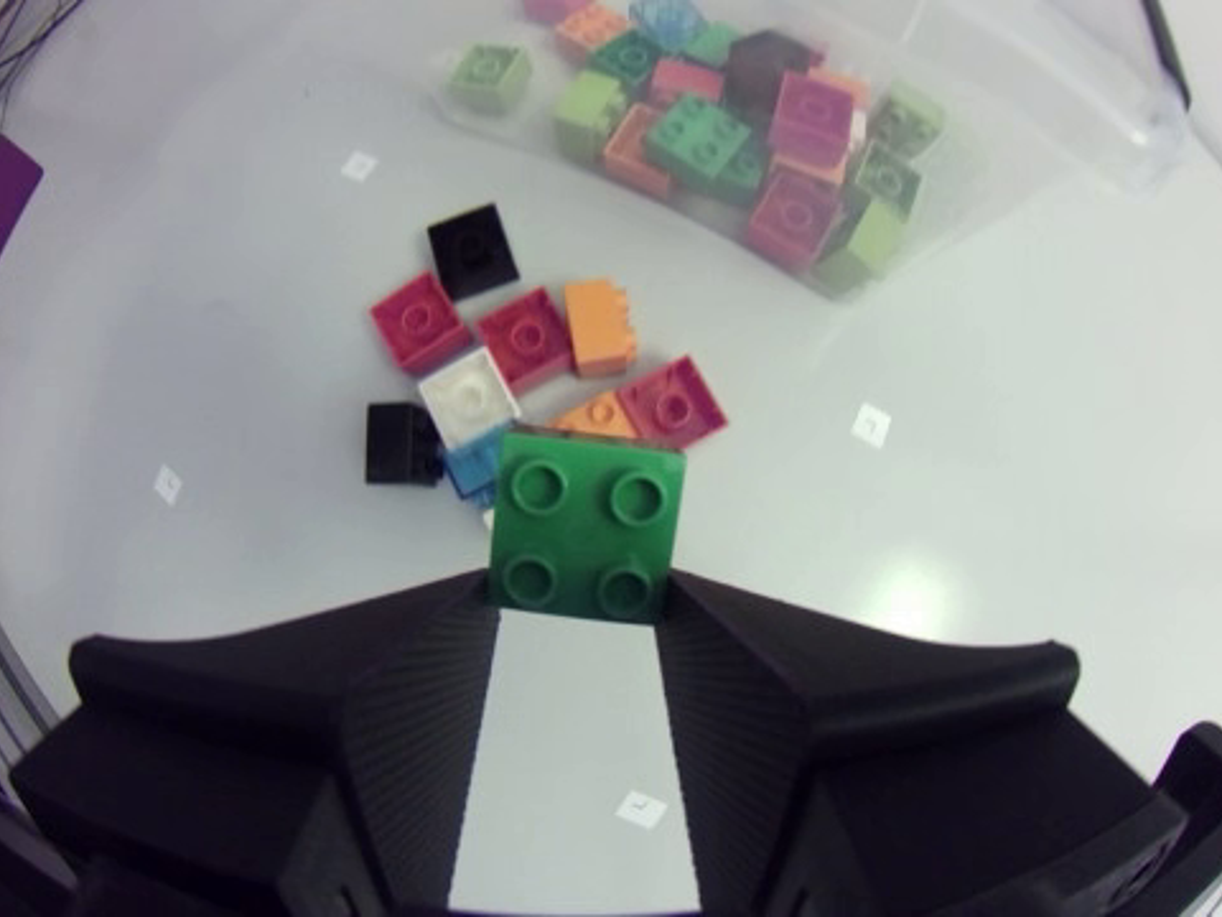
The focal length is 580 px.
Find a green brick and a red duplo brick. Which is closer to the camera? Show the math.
Green brick: pixel (586, 518), depth ≈ 9.2 cm
Red duplo brick: pixel (416, 319), depth ≈ 23.5 cm
Compare the depths: 9.2 < 23.5
Answer: green brick
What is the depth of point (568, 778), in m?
0.216
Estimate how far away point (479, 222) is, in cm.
23.4
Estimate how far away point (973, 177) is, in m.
0.114
